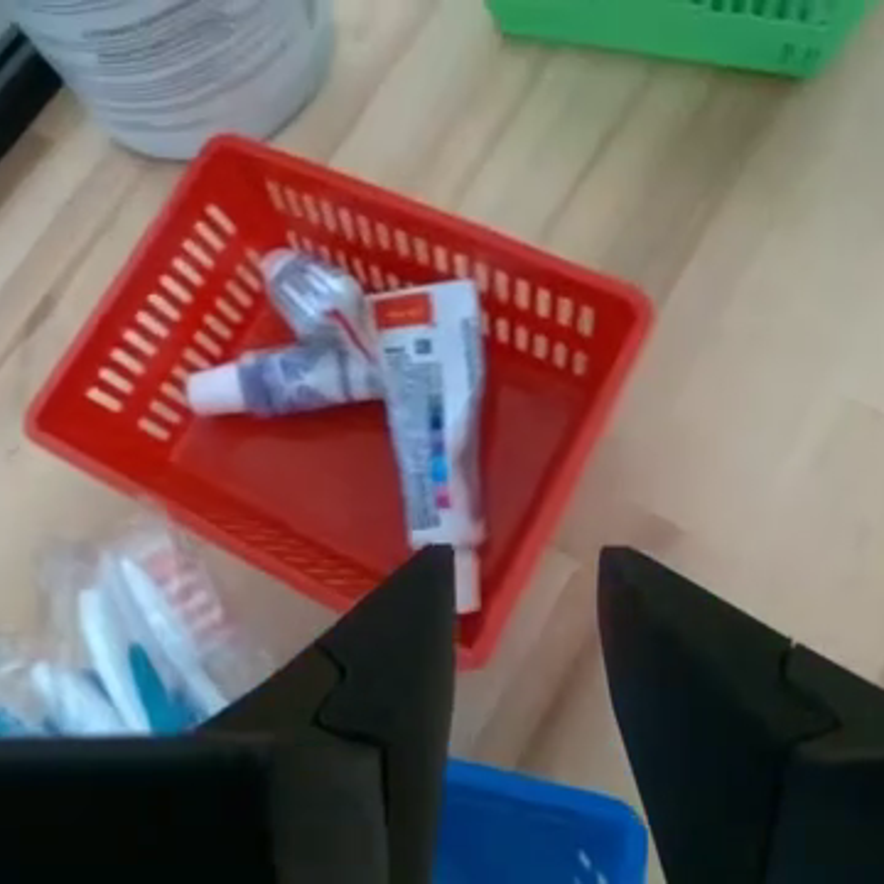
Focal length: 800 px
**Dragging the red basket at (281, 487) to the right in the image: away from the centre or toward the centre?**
toward the centre

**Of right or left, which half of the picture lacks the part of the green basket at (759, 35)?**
left

